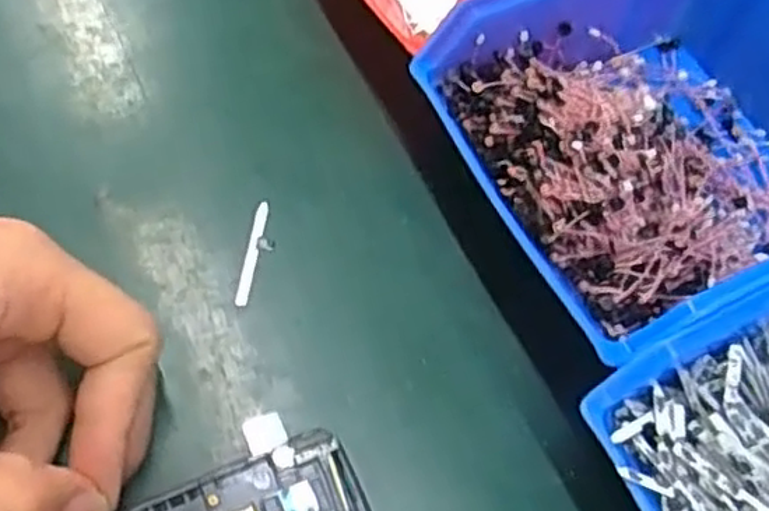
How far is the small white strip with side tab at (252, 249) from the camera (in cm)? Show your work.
Edge pixels: (268, 202), (243, 308)
Actual size ~ 3.7 cm
Size in the image = sqrt((268 - 243)**2 + (308 - 202)**2) = 109 px
Focal length ~ 860 px
Distance = focal length * actual size / size in the image = 860 * 3.7 / 109 = 29.2 cm
